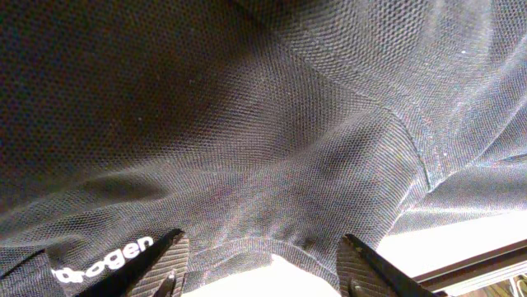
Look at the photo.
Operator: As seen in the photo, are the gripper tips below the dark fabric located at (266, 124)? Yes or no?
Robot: yes
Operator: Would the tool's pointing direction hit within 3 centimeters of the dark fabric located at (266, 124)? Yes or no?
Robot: no
